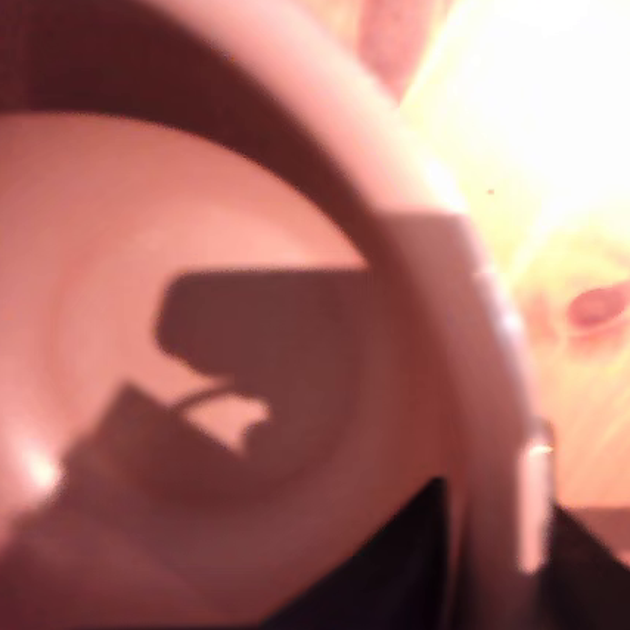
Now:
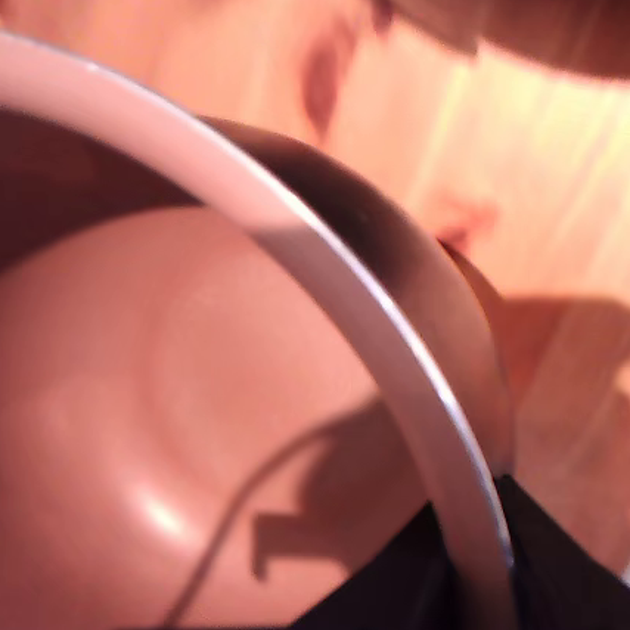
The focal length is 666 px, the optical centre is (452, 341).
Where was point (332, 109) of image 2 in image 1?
[409, 15]
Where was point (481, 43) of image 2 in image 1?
out of view
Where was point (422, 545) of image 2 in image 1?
on the gripper
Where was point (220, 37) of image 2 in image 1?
out of view
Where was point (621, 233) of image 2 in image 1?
out of view
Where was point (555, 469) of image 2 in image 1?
out of view
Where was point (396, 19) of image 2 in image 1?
out of view
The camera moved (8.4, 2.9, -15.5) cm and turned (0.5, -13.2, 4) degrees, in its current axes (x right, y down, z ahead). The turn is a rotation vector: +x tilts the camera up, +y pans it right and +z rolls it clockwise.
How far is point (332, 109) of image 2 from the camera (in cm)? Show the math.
Match in image 1: (409, 15)
Lens distortion: small
With the camera's turn undone = (409, 15) rotated by (-0.5, 13.2, -4) degrees = (541, 18)
Disparity in x = 541 − 332 = 209 px
Pixels from centre = 541 − 452 = 89 px
Depth = (focal length × move right − pixels from centre × move ahead) ÷ disparity = (666 × 8.4 − 89 × (-15.5)) ÷ 209 = (5594.4 − (-1379.5)) ÷ 209 = 6973.9 ÷ 209 = 33.4 cm
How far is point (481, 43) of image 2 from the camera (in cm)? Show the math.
Match in image 1: out of view, so can't triangulate
Estimated depth ≈ 31.3 cm
